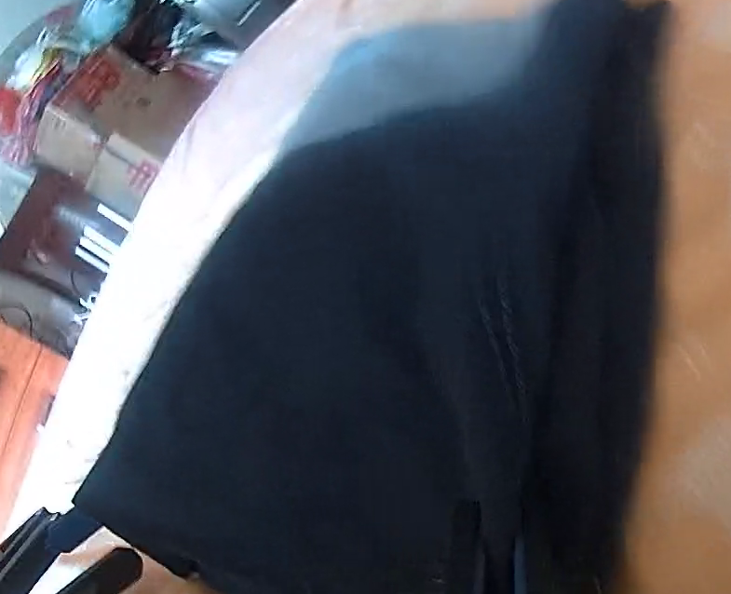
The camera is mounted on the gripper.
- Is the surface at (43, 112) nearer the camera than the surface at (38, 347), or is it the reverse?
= surface at (38, 347)
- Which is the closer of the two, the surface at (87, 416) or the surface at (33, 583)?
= surface at (33, 583)
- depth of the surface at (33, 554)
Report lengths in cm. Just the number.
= 26.7
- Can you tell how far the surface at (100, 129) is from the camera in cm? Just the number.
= 176.7
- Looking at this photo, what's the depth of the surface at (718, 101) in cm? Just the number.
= 17.5
